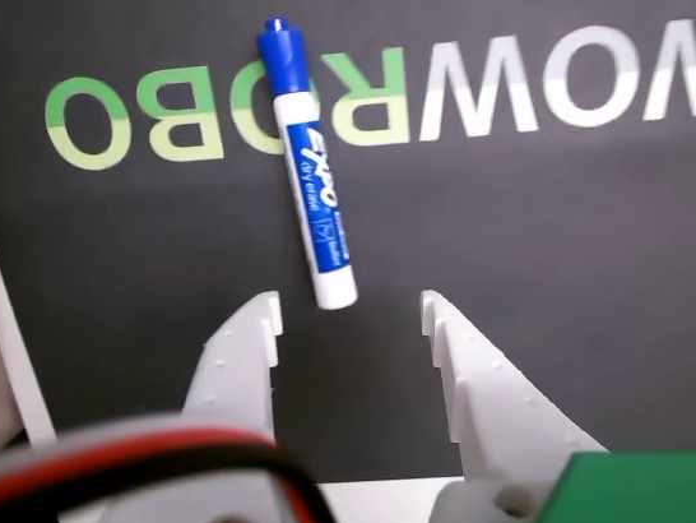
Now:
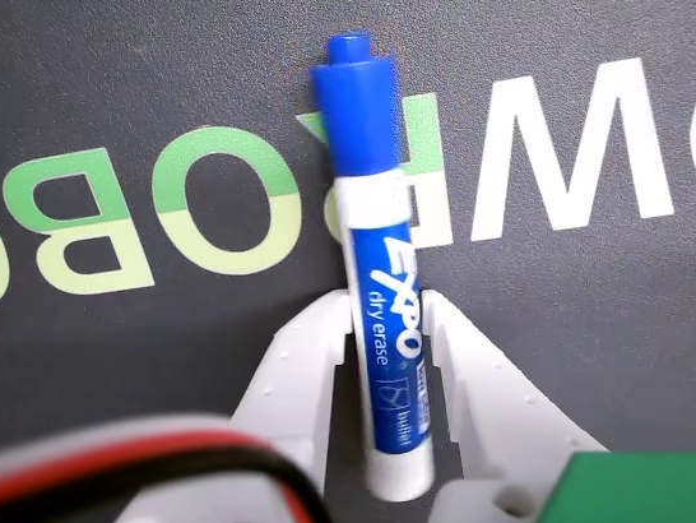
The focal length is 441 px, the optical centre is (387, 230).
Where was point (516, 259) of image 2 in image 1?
[446, 155]
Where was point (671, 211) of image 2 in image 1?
[536, 128]
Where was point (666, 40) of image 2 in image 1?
[528, 27]
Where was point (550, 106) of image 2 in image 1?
[465, 61]
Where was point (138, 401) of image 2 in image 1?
[199, 244]
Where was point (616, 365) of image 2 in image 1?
[508, 231]
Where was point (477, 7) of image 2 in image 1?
[426, 2]
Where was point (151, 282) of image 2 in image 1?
[222, 158]
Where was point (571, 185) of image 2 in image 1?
[478, 110]
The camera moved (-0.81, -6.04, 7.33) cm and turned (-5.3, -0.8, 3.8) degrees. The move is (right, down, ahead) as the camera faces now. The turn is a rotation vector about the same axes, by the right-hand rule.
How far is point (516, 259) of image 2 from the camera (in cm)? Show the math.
In image 1: (446, 155)
Lens distortion: small
With the camera's turn undone = (446, 155) rotated by (5.3, 0.8, -3.8) degrees = (447, 108)
Parallax in y = 108 - 259 = -151 px
Pixels from centre = 108 - 230 = -122 px
Depth = (focal length * move down - pixels from centre * move ahead) / parallax = (441 * (-6.04) - (-122) * 7.33) / (-151) = (-2663.64 - (-894.26)) / (-151) = -1769.38 / (-151) = 11.7 cm
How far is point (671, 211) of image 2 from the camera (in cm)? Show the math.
In image 1: (536, 128)
Lens distortion: small
With the camera's turn undone = (536, 128) rotated by (5.3, 0.8, -3.8) degrees = (538, 73)
Parallax in y = 73 - 211 = -138 px
Pixels from centre = 73 - 230 = -157 px
Depth = (focal length * move down - pixels from centre * move ahead) / parallax = (441 * (-6.04) - (-157) * 7.33) / (-138) = (-2663.64 - (-1150.81)) / (-138) = -1512.83 / (-138) = 11.0 cm
